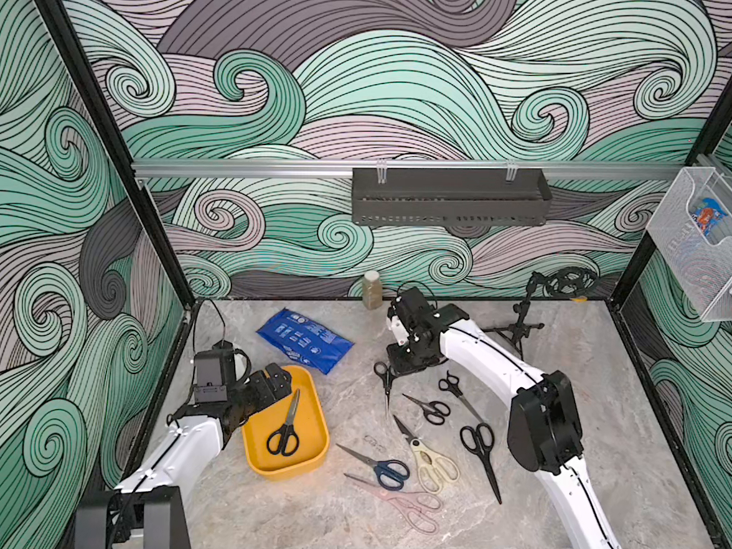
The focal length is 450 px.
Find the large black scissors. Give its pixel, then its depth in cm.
(478, 440), 96.8 cm
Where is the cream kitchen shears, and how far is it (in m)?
(432, 467), 0.920 m
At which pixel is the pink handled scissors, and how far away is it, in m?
(418, 507), 0.871 m
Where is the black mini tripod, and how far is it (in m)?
(569, 283), 0.932 m
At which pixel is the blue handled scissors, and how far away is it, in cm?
(391, 473), 91.1 cm
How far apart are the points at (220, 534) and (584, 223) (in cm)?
105.5
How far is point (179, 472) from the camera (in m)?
0.505
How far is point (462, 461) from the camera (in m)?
0.935
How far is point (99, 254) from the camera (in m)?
0.897
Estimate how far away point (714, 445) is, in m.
0.924
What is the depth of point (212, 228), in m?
1.110
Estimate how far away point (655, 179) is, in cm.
101.1
